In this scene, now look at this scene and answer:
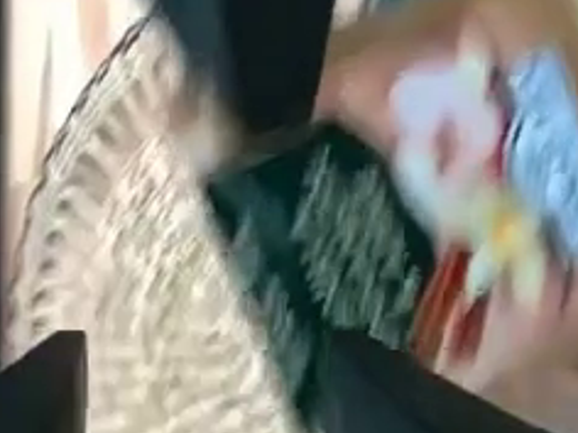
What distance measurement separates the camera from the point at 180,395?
0.364 meters

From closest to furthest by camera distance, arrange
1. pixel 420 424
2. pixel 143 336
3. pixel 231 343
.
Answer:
pixel 420 424
pixel 231 343
pixel 143 336

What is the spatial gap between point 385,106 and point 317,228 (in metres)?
0.021

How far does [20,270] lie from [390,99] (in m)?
0.362

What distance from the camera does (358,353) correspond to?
9.8cm

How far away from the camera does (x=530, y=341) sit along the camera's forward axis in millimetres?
129

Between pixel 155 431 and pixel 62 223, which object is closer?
pixel 155 431

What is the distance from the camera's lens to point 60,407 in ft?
0.263

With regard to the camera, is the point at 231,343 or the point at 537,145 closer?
the point at 537,145

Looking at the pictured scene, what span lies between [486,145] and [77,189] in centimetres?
32.8

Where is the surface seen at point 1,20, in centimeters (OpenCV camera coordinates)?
(-18.4, -12.7, 48.7)

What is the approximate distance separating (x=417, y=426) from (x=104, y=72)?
37.4cm

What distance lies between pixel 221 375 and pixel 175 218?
7.8 cm

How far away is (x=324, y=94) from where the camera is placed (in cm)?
11.5

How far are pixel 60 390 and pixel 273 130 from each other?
4.5cm

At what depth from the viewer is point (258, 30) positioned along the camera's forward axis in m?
0.102

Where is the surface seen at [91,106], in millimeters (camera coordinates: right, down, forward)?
(-107, -60, 422)

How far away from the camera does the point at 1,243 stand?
0.456 meters

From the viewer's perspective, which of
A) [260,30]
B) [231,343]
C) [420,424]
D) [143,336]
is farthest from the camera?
[143,336]

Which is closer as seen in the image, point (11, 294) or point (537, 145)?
point (537, 145)

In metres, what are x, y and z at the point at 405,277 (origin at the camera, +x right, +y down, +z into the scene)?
(0.016, 0.009, 0.118)

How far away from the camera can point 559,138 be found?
132 mm

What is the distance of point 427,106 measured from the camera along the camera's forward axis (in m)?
0.123
